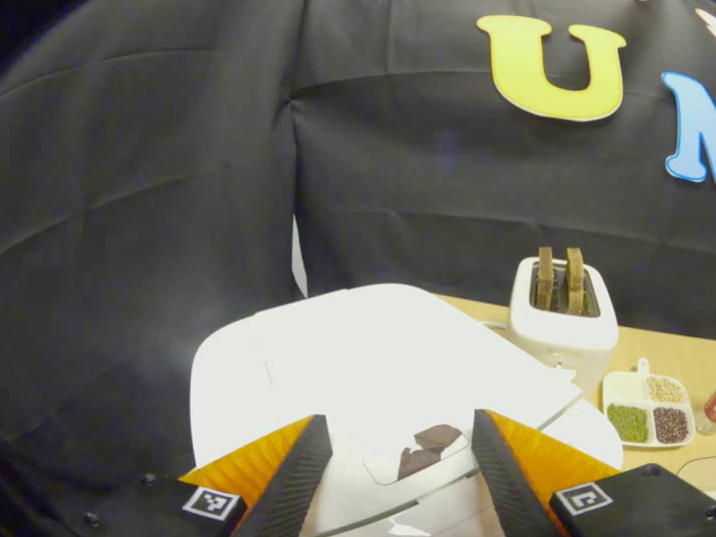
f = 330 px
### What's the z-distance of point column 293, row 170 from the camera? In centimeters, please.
89.1 cm

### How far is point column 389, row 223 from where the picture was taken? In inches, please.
30.8 in

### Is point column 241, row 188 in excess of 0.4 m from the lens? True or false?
True

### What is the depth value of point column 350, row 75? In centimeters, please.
66.8 cm

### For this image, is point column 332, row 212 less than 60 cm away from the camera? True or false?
False

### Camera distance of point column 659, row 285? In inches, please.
20.1 in

